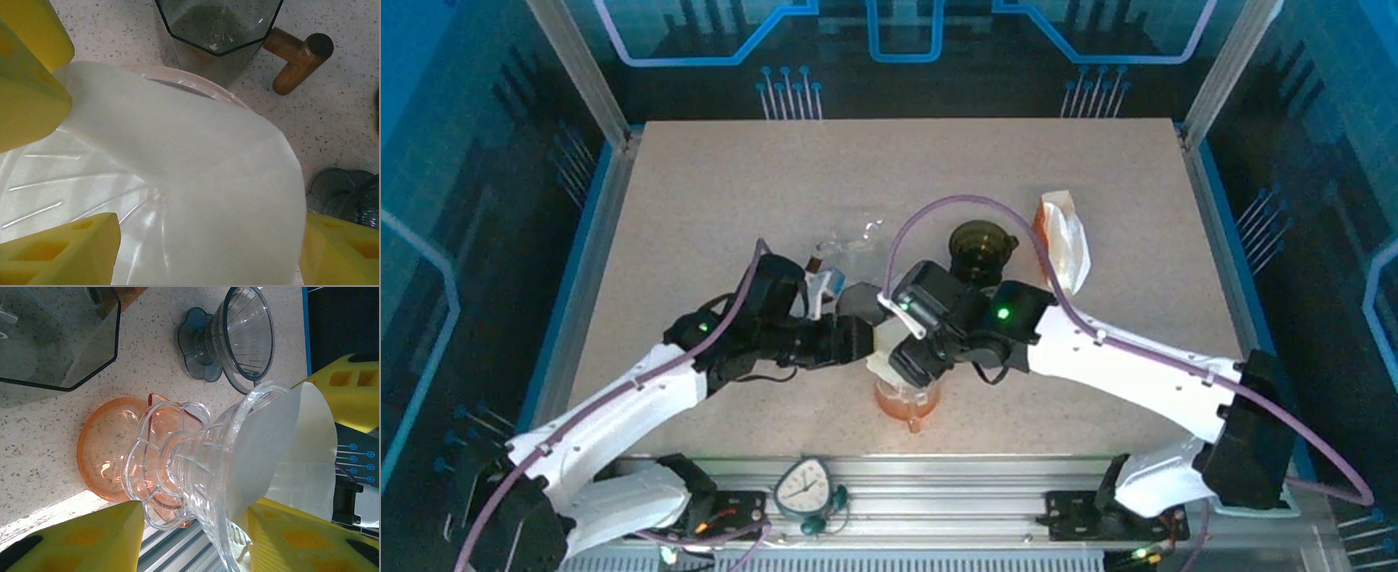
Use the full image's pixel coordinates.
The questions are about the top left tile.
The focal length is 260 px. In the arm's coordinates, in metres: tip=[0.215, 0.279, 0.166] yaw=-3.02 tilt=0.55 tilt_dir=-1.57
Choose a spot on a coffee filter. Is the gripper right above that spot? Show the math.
Coffee filter: pixel (207, 185)
Where the gripper would land: (205, 225)
Gap right in the image ~ -0.001 m
Gap up in the image ~ 0.017 m
Image right, in the arm's axes = (cos(yaw), sin(yaw)) = (cos(-3.02), sin(-3.02)) = (-0.993, -0.121)
Image up, in the arm's axes = (-sin(yaw), cos(yaw)) = (0.121, -0.993)
Move = gap right * image right + gap up * image up = -0.001 * (-0.993, -0.121) + 0.017 * (0.121, -0.993) = (0.003, -0.017) m
Goal = tip + move = (0.215, 0.279) + (0.003, -0.017) = (0.218, 0.262) m
Distance to move = sqrt(0.003**2 + (-0.017)**2) = 0.017 m
Lined up (within 0.02 m)? 0.017 < 0.02, so yes
